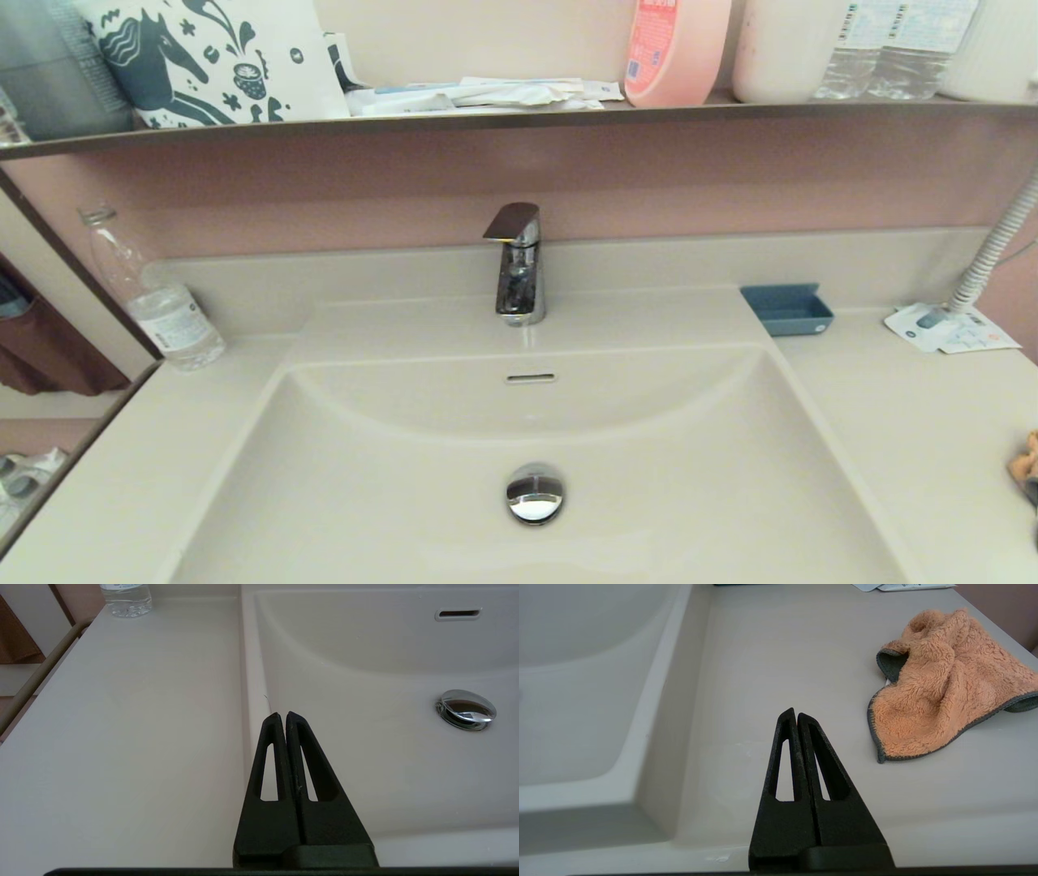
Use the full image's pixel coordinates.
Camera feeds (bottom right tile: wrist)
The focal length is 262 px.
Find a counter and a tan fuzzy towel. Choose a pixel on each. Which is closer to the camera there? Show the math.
Counter: at (802, 656), depth ≈ 29.2 cm
Tan fuzzy towel: at (949, 685), depth ≈ 22.5 cm
Compare the depths: 22.5 < 29.2
Answer: tan fuzzy towel
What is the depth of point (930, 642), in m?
0.227
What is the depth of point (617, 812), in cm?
15.1
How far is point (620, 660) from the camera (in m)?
0.352
